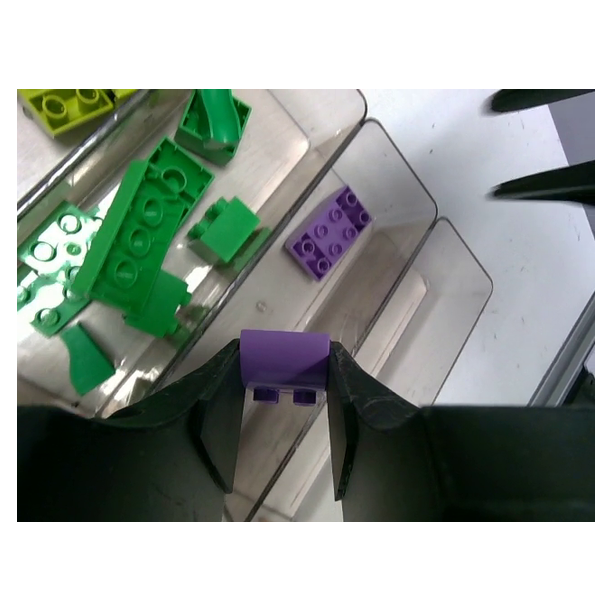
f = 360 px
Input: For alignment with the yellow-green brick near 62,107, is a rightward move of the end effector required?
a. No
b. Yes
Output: a
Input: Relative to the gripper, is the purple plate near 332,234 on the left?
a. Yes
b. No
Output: b
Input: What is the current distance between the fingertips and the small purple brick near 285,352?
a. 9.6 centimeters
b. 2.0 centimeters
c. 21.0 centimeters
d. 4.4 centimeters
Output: b
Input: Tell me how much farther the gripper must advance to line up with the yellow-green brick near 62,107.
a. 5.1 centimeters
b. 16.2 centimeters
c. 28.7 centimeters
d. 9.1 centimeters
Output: d
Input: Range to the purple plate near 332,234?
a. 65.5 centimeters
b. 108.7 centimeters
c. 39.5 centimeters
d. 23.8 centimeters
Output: d
